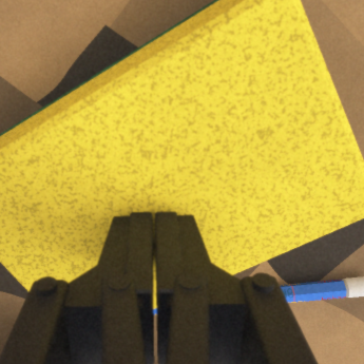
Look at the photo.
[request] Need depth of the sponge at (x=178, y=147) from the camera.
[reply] About 10 cm
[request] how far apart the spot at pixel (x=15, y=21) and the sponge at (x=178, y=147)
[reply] About 7 cm
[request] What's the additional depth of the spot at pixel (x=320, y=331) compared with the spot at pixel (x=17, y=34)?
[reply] About 7 cm
